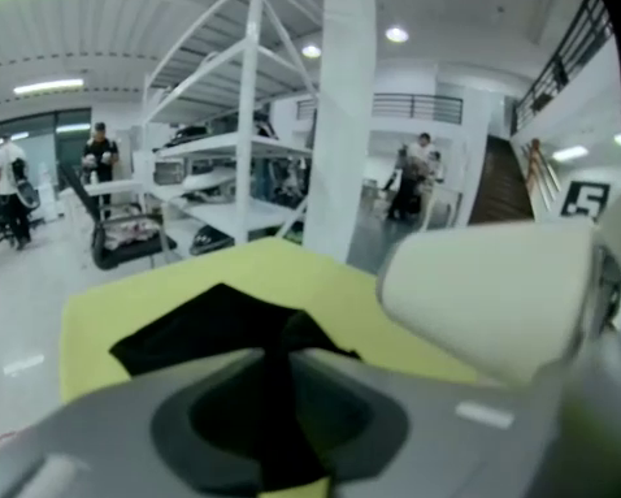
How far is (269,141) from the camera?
0.81m

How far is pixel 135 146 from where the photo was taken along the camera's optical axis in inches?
125.24

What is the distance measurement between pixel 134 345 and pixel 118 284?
19.0cm

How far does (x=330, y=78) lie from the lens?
0.86 meters

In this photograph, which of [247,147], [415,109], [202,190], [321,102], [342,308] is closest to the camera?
[342,308]

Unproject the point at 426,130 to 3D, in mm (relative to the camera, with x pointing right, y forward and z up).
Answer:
(3581, 5130, 3496)

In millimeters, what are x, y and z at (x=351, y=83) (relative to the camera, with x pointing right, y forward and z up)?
(234, 827, 822)

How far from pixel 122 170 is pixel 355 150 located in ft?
17.05

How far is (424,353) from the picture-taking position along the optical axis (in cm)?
31.0

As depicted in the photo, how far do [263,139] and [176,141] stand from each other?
1.10m

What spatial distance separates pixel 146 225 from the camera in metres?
0.97

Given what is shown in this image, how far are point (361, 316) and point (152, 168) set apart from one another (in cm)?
528.3

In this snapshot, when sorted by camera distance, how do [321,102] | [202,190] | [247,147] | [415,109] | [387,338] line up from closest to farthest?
1. [387,338]
2. [247,147]
3. [321,102]
4. [202,190]
5. [415,109]

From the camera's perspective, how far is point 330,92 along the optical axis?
88.5 cm

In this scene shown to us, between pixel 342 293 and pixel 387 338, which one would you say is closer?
pixel 387 338

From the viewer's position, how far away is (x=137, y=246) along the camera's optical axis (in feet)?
2.89

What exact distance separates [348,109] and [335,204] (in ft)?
1.65

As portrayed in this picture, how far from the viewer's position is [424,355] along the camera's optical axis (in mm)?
304

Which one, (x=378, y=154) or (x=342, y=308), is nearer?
(x=342, y=308)

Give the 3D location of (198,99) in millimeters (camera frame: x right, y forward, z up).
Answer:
(-806, 1129, 1167)

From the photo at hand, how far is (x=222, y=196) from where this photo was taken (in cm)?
128.6

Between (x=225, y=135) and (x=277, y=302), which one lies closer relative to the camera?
(x=277, y=302)

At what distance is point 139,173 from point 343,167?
4.75 meters
